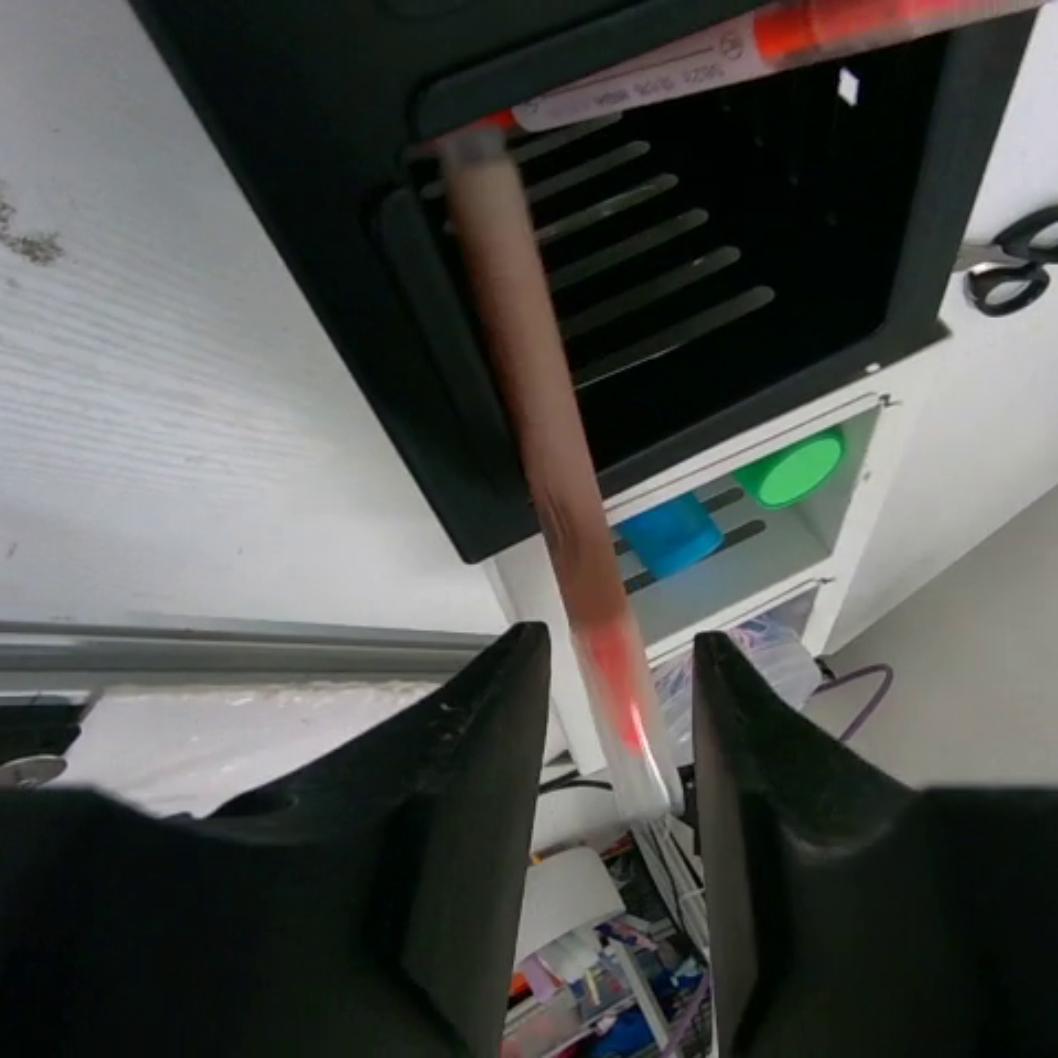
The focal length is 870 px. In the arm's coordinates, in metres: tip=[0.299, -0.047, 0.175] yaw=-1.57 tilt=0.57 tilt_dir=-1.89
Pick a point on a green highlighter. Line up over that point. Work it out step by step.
Green highlighter: at (792, 472)
Going straight down, the gripper lands at: (603, 619)
Offset right in the image ≈ 0.065 m
Offset up in the image ≈ -0.035 m (measured in the arm's xy plane; from this camera angle, the point appears above the landing spot)
Image right, in the arm's axes = (cos(yaw), sin(yaw)) = (cos(-1.57), sin(-1.57)) = (0.001, -1.000)
Image up, in the arm's axes = (-sin(yaw), cos(yaw)) = (1.000, 0.001)
Move = offset right × image right + offset up × image up = 0.065 × (0.001, -1.000) + (-0.035) × (1.000, 0.001) = (-0.035, -0.065) m
New position = tip + move = (0.299, -0.047) + (-0.035, -0.065) = (0.264, -0.112) m
Distance to move = √((-0.035)² + (-0.065)²) = 0.074 m
Lined up before moving (within 0.02 m)? 0.074 ≥ 0.02, so no
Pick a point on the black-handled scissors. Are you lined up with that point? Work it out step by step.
Black-handled scissors: at (1006, 276)
Going straight down, the gripper lands at: (603, 619)
Offset right in the image ≈ 0.297 m
Offset up in the image ≈ -0.170 m (measured in the arm's xy plane; from this camera angle, the point appears above the landing spot)
Image right, in the arm's axes = (cos(yaw), sin(yaw)) = (cos(-1.57), sin(-1.57)) = (0.001, -1.000)
Image up, in the arm's axes = (-sin(yaw), cos(yaw)) = (1.000, 0.001)
Move = offset right × image right + offset up × image up = 0.297 × (0.001, -1.000) + (-0.170) × (1.000, 0.001) = (-0.170, -0.297) m
New position = tip + move = (0.299, -0.047) + (-0.170, -0.297) = (0.129, -0.344) m
Distance to move = √((-0.170)² + (-0.297)²) = 0.342 m
Lined up (within 0.02 m)? 0.342 ≥ 0.02, so no
